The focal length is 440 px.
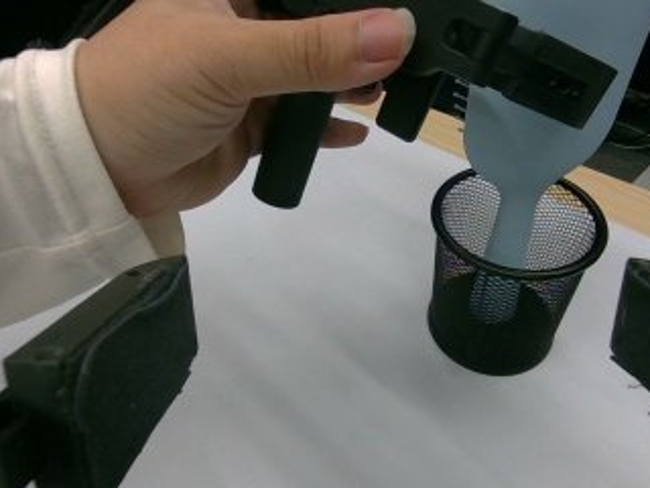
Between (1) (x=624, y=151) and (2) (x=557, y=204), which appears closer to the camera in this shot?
(2) (x=557, y=204)

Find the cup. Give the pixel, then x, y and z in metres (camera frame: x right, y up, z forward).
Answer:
[506,316], at (0.096, -0.038, 0.226)

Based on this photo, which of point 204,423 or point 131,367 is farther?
point 204,423

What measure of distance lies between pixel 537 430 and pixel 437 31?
0.217m

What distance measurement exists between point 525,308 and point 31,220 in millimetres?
218

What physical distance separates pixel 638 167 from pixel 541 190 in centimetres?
157.7

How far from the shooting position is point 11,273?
0.176 metres

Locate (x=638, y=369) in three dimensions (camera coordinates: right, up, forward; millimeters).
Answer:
(60, -24, 80)

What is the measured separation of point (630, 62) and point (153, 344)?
0.652ft

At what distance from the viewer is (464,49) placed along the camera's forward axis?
138mm

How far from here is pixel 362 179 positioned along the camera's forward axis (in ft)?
1.393

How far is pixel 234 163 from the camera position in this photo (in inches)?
8.29

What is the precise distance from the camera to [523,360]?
0.255 meters

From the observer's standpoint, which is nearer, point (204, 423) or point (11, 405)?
point (11, 405)

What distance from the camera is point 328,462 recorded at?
241mm

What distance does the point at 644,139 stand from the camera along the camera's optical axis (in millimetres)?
1533

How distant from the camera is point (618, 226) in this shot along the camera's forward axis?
0.345 m

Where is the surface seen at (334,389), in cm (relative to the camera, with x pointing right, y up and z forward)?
(0.6, -8.9, 27.2)
